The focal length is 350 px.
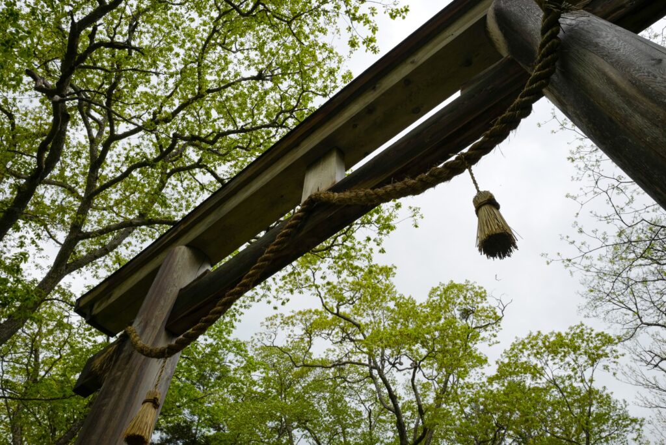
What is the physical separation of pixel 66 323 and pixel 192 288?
8.49 meters

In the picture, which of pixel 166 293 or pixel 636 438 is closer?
pixel 166 293

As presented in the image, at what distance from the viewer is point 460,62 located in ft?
5.82

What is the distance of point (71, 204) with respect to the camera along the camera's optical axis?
864 cm

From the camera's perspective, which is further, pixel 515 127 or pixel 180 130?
pixel 180 130

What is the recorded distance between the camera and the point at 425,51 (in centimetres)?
181

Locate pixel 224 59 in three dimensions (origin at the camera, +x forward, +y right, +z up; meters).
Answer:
(7.77, -2.40, 3.60)

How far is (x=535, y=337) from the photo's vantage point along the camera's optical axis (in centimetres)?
1261

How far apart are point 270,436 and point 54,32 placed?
43.8 feet

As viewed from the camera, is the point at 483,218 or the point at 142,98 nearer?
the point at 483,218

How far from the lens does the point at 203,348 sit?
1057 centimetres

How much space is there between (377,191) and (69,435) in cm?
943

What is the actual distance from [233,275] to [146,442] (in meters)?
0.85

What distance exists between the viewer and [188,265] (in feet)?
8.10

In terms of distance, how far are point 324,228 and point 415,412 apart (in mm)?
14869

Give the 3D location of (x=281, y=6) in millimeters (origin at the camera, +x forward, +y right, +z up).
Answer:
(6625, -976, 4065)

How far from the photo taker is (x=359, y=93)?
79.1 inches

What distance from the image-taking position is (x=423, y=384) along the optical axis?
42.5 ft

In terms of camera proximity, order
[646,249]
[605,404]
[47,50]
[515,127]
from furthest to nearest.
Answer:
[605,404] > [47,50] > [646,249] > [515,127]

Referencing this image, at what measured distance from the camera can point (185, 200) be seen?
30.7 feet

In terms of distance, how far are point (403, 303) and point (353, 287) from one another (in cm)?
172

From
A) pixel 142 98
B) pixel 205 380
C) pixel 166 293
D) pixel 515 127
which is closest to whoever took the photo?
pixel 515 127

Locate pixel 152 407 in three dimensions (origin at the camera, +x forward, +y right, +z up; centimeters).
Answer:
(159, -82, -84)
